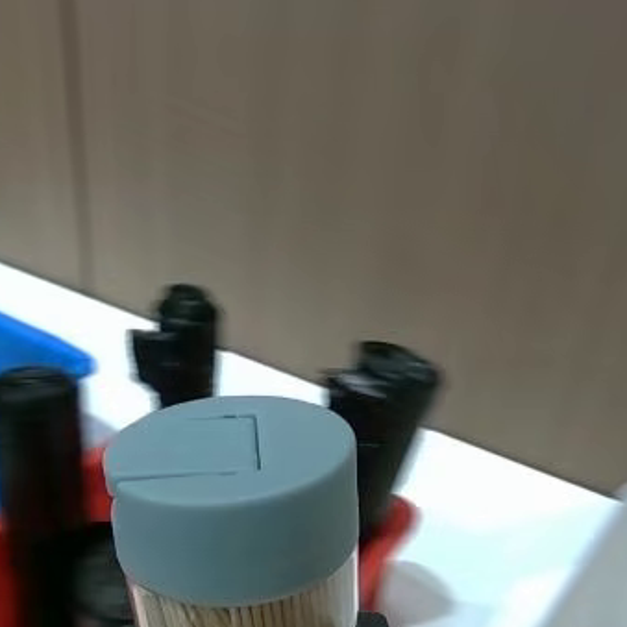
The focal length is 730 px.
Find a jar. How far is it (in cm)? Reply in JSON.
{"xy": [232, 487], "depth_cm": 11.9}
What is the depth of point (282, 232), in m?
0.59
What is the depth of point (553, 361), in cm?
51.1
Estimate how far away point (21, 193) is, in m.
0.73
